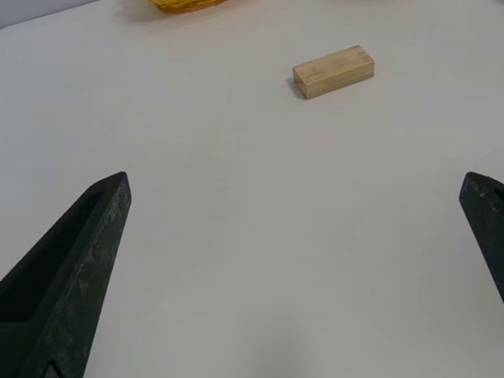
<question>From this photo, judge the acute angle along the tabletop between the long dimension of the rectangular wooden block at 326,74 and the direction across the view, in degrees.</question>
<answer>~17°.</answer>
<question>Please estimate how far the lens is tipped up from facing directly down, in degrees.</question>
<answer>~42°.</answer>
